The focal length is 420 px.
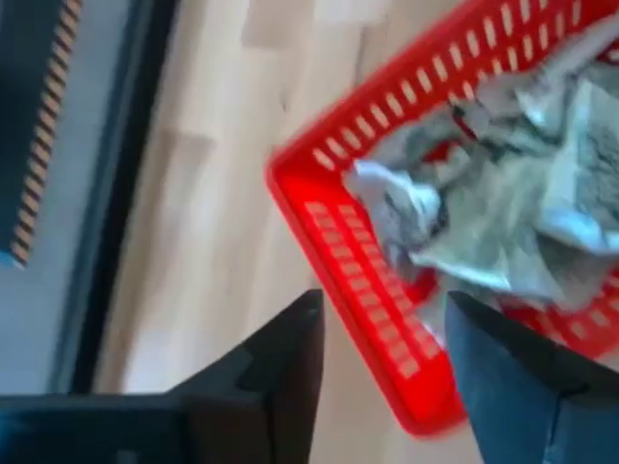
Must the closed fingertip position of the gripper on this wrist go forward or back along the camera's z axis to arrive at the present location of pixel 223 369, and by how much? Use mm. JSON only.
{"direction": "back", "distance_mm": 42}

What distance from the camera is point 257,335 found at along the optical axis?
0.260ft

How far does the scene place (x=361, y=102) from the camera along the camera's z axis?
151mm

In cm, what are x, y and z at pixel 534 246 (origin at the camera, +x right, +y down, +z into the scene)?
(6.9, 0.5, 12.3)

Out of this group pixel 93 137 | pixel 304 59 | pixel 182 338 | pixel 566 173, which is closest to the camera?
pixel 566 173

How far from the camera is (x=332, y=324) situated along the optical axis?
0.205 meters

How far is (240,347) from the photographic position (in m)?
0.075

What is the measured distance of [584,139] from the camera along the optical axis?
11.9cm

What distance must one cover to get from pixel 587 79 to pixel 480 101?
0.126 ft

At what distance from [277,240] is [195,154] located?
0.077 metres

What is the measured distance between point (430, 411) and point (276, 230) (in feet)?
0.403

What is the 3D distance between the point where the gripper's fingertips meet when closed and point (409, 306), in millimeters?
72

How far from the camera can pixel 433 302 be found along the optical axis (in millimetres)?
169

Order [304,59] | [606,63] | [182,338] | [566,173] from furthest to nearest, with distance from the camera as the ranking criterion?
[182,338]
[304,59]
[606,63]
[566,173]

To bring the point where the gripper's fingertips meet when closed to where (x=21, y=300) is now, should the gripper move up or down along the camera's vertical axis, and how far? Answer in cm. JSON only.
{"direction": "down", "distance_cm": 2.7}

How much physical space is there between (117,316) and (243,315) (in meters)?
0.092

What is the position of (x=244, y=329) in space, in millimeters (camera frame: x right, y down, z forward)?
(-34, 52, 228)

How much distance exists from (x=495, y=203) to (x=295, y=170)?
0.076 meters

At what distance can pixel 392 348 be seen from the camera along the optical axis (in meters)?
0.147

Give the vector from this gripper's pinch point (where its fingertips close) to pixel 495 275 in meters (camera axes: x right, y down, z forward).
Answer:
(0.036, -0.007, 0.014)

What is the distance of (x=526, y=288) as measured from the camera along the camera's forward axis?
4.78 inches

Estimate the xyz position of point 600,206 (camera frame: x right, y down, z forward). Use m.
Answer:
(0.084, -0.007, 0.113)

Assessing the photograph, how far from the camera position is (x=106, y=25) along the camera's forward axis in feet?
0.916

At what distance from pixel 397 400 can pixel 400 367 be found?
1.4cm

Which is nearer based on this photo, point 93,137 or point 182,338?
point 182,338

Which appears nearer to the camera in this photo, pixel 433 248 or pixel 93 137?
pixel 433 248

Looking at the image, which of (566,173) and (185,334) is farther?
(185,334)
